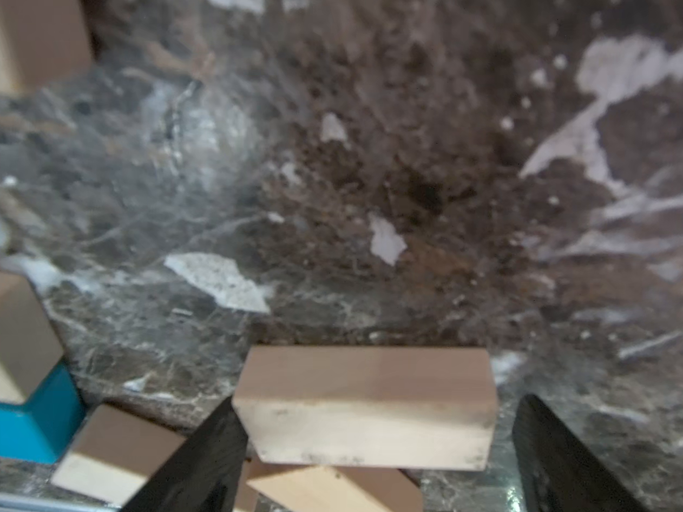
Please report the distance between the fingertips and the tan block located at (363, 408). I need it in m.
0.018

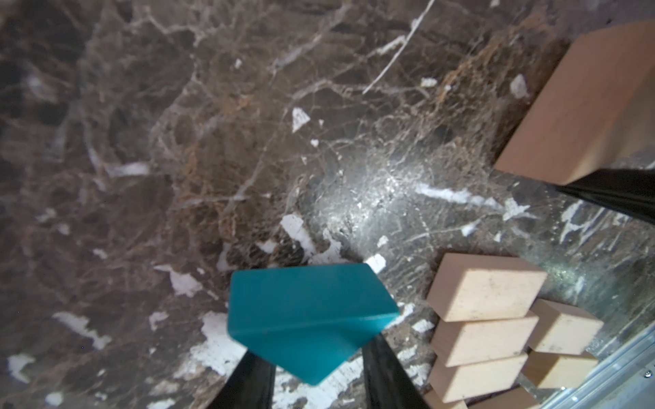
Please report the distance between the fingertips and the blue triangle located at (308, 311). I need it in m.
0.030

